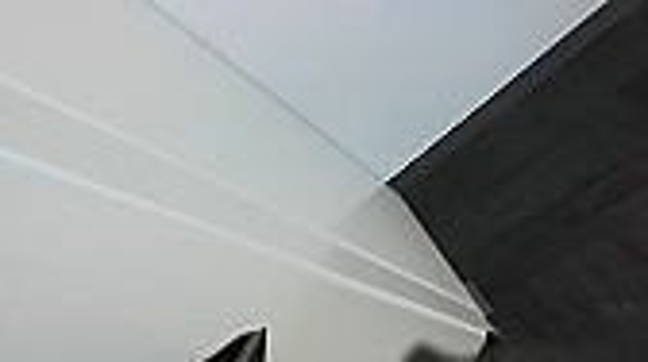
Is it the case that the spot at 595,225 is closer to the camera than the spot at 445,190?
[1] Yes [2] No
[1]
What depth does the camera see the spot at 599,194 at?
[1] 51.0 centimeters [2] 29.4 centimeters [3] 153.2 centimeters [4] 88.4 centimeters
[4]
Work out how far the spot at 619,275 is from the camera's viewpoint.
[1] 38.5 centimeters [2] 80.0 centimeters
[2]
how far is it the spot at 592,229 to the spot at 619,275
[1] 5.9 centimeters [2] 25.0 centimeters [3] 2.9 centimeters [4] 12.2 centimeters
[4]
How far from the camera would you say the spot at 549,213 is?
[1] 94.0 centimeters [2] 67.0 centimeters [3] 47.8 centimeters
[1]
